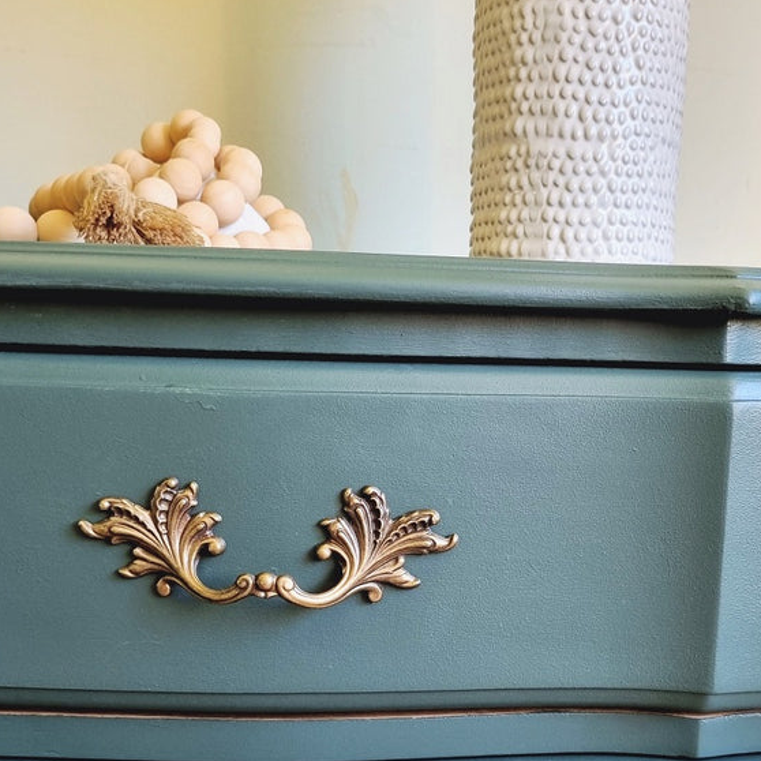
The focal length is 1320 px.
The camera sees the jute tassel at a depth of 68.5 cm.
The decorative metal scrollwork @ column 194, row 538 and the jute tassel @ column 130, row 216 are 18.2 cm apart.
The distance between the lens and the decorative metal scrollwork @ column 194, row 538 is 63.0 cm.
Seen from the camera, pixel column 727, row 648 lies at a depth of 65.6 cm.
